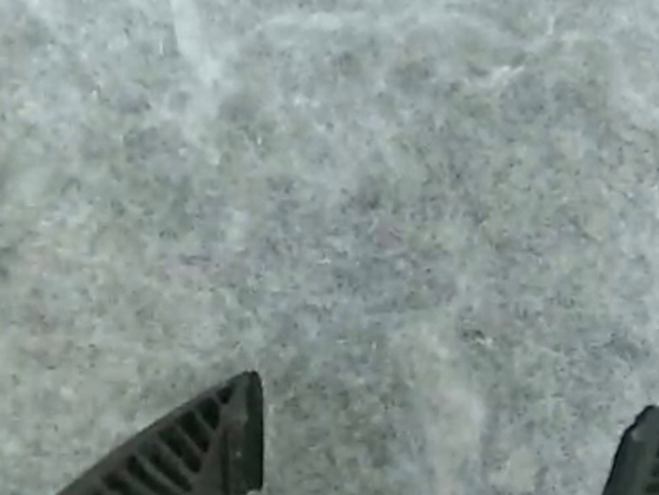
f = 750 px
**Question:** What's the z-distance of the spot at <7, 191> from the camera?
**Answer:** Approx. 134 mm

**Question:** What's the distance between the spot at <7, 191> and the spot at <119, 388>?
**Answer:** Approx. 40 mm

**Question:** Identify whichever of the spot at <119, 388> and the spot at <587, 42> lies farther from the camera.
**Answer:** The spot at <587, 42>

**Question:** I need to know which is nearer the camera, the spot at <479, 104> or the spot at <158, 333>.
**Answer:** The spot at <158, 333>

